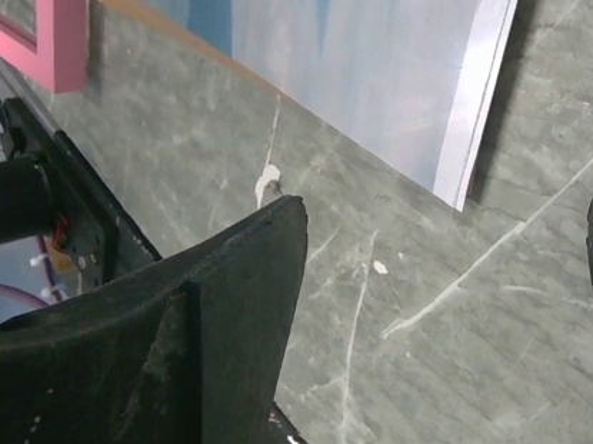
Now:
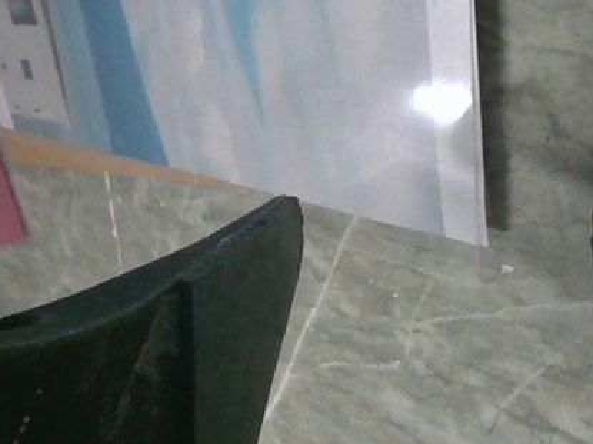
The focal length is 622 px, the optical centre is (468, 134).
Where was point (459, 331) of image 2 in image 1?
out of view
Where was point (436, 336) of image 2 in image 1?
out of view
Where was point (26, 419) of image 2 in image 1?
on the gripper
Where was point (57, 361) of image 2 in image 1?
on the gripper
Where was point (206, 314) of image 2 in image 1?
on the gripper
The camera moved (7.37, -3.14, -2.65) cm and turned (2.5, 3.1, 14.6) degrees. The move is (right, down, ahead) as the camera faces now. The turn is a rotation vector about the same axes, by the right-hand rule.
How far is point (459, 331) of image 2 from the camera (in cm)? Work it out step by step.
Match in image 1: out of view, so can't triangulate
Depth ≈ 19.6 cm
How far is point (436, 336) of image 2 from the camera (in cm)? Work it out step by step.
Match in image 1: out of view, so can't triangulate
Depth ≈ 20.2 cm
